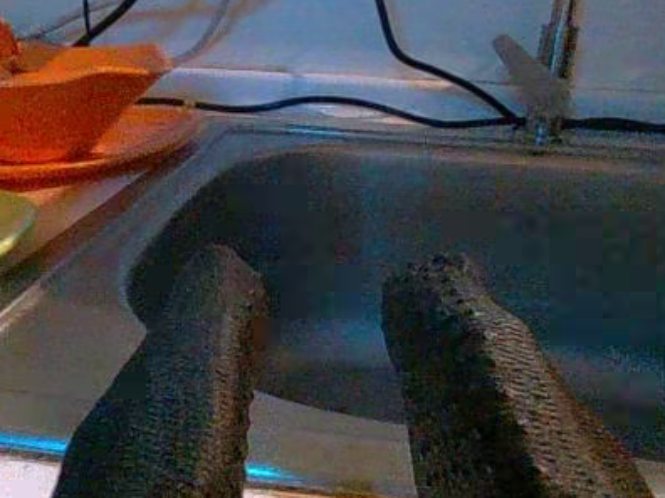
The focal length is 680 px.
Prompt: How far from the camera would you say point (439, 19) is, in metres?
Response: approximately 0.506 metres

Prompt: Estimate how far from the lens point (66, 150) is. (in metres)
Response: approximately 0.357 metres

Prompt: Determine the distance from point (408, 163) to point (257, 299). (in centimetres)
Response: approximately 36.6 centimetres

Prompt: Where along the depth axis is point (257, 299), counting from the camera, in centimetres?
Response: approximately 9.3 centimetres

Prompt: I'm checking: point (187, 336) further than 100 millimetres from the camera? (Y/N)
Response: N

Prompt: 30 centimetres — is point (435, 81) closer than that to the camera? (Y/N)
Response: N

